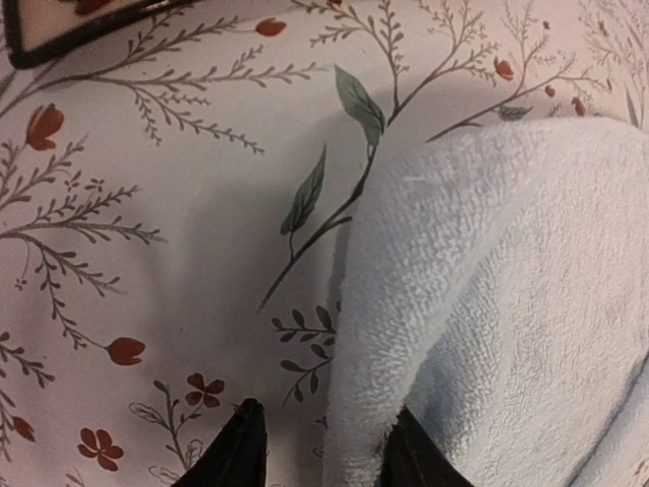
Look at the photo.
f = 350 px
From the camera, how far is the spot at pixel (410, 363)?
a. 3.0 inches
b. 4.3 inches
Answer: a.
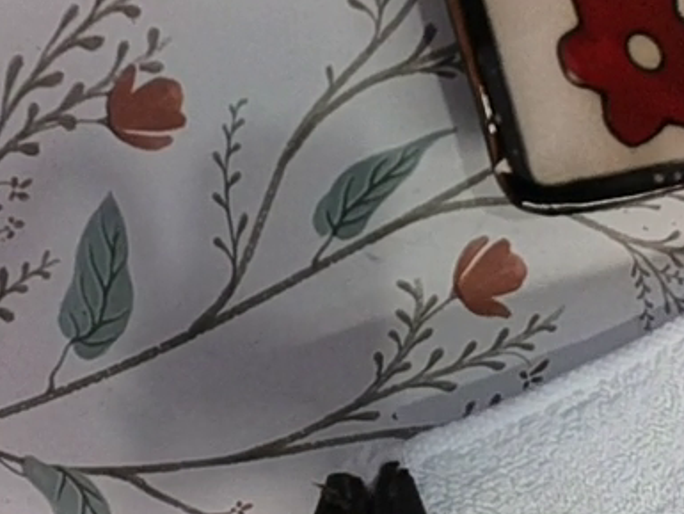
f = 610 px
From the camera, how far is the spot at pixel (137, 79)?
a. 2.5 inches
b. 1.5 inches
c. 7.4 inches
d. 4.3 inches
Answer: d.
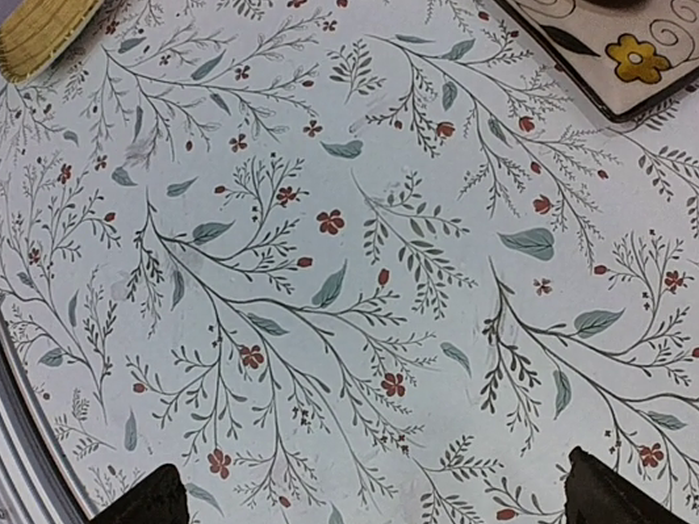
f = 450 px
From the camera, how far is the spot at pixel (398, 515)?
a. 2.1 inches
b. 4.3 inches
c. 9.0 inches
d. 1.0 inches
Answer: c.
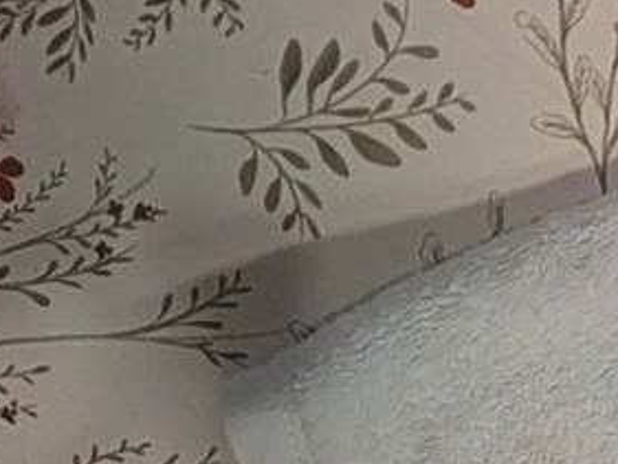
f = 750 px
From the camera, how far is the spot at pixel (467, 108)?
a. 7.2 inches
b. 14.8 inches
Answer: a.
